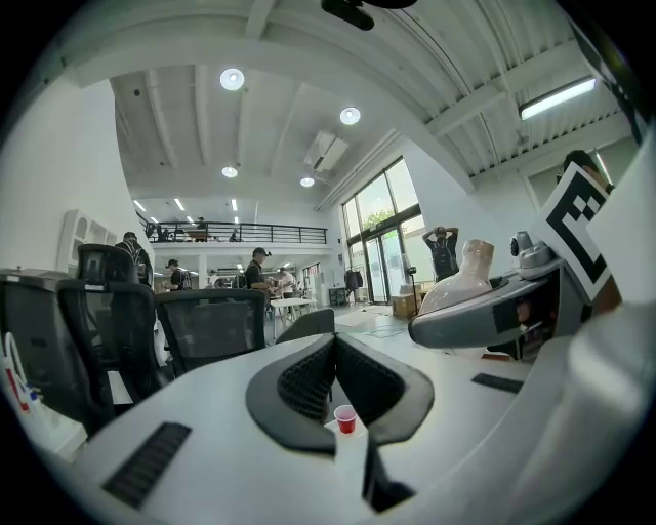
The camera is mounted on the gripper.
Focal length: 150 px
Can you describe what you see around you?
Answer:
I'm in a bright, white, high-ceilinged room with a railed upper level and tall windows. Several people are standing around, and there are black mesh-backed chairs to the left. In front of me is a pale table surface, with dark gripper fingers near a small cup.
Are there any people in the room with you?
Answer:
Yes, several people.
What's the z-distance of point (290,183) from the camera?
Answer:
5.58 m.
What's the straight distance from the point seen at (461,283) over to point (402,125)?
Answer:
1.81 m.
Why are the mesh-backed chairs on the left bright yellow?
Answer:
The mesh-backed chairs on the left are black, not yellow.
